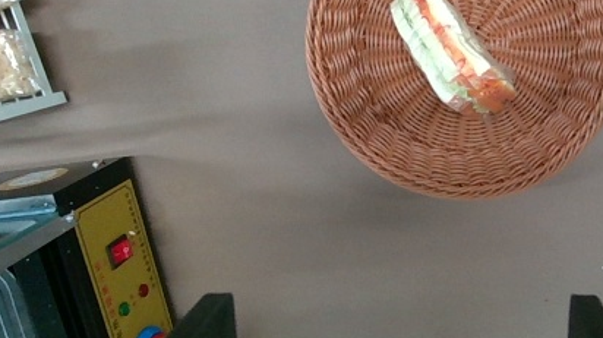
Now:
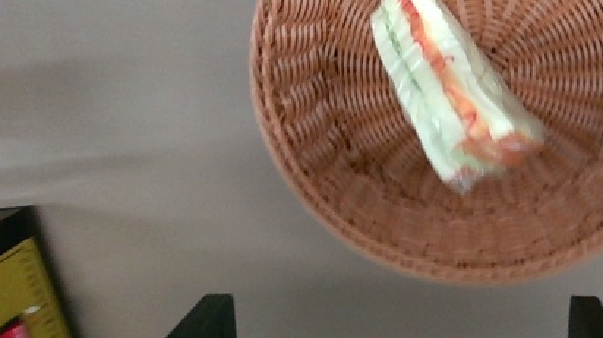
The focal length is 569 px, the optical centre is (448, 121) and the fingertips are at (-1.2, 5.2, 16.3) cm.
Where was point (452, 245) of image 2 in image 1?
[451, 172]
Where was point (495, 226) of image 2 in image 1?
[482, 159]
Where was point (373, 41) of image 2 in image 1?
[392, 22]
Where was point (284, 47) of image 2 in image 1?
[329, 26]
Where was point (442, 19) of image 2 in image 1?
[442, 2]
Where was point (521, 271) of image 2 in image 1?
[502, 188]
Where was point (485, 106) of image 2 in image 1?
[471, 54]
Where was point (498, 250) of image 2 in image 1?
[485, 174]
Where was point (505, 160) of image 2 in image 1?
[487, 96]
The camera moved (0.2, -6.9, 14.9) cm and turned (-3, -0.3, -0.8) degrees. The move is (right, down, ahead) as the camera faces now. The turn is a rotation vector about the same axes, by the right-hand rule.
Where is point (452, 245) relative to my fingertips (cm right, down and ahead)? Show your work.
Same point in image 1: (451, 172)
Lens distortion: small
Corrected for the turn = (451, 172) rotated by (3, 0.3, 0.8) degrees = (453, 142)
Disparity in y = 142 − 245 = -103 px
Pixels from centre = 142 − 121 = 21 px
Depth = (focal length × move down − pixels from centre × move ahead) / disparity = (569 × (-6.9) − 21 × 14.9) / (-103) = (-3926.1 − 312.9) / (-103) = -4239 / (-103) = 41.2 cm
Right of the camera = (x − centre x) × depth / focal length = (452 − 448) × 41.2 / 569 = 0.3 cm
Down from the camera = (y − centre y) × depth / focal length = (245 − 121) × 41.2 / 569 = 9.0 cm
From the fingertips = (right, down, depth) − fingertips = (0.3, 9.0, 41.2) − (-1.2, 5.2, 16.3) = (1.5, 3.8, 24.9) cm
Between the fingers? no
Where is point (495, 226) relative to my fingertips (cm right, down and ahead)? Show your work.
Same point in image 1: (482, 159)
Lens distortion: small
Corrected for the turn = (482, 159) rotated by (3, 0.3, 0.8) degrees = (485, 130)
Disparity in y = 130 − 226 = -96 px
Pixels from centre = 130 − 121 = 9 px
Depth = (focal length × move down − pixels from centre × move ahead) / disparity = (569 × (-6.9) − 9 × 14.9) / (-96) = (-3926.1 − 134.1) / (-96) = -4060.2 / (-96) = 42.3 cm
Right of the camera = (x − centre x) × depth / focal length = (495 − 448) × 42.3 / 569 = 3.5 cm
Down from the camera = (y − centre y) × depth / focal length = (226 − 121) × 42.3 / 569 = 7.8 cm
From the fingertips = (right, down, depth) − fingertips = (3.5, 7.8, 42.3) − (-1.2, 5.2, 16.3) = (4.7, 2.6, 26.0) cm
Between the fingers? no
